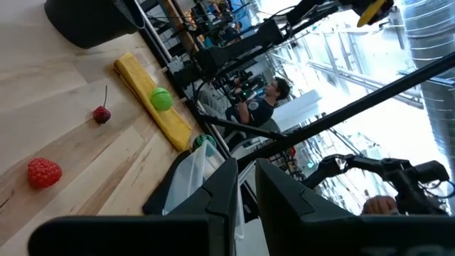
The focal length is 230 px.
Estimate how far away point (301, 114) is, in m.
4.649
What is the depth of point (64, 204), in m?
0.224
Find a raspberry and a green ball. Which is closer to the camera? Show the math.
Raspberry: at (45, 170), depth ≈ 20.4 cm
Green ball: at (161, 100), depth ≈ 49.6 cm
Depths: 20.4 < 49.6
Closer to the camera: raspberry
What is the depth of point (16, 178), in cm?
19.8
